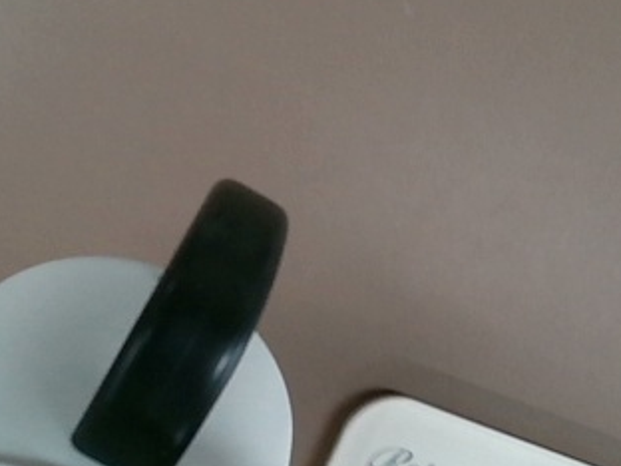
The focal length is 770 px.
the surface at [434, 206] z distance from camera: 19 inches
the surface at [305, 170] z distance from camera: 18 inches
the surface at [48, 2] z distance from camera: 16 inches
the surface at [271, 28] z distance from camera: 17 inches
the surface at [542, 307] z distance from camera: 20 inches
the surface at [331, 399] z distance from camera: 19 inches
